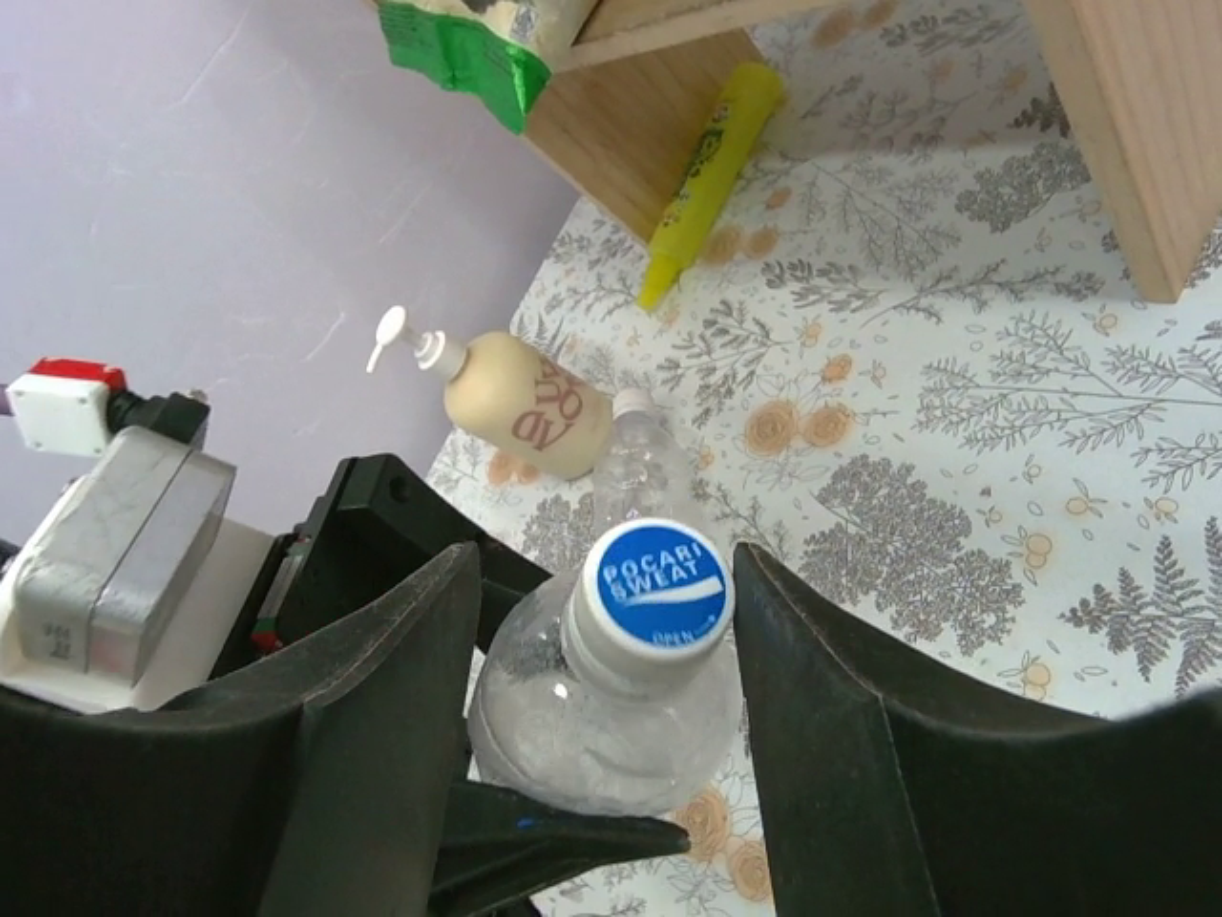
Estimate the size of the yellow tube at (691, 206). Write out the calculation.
True span ≈ 21.4 cm
Endpoints: (640, 304), (767, 64)
Apparent span = √((767 - 640)² + (304 - 64)²) = 272 px
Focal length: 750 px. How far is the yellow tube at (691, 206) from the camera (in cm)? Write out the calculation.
Distance = focal length · true span / apparent span = 750 · 21.4 / 272 = 59.0 cm
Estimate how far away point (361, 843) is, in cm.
8.0
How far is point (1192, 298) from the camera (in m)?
0.34
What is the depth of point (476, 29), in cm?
39.0
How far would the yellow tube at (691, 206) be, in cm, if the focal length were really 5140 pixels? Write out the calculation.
Distance = focal length · true span / apparent span = 5140 · 21.4 / 272 = 404.4 cm
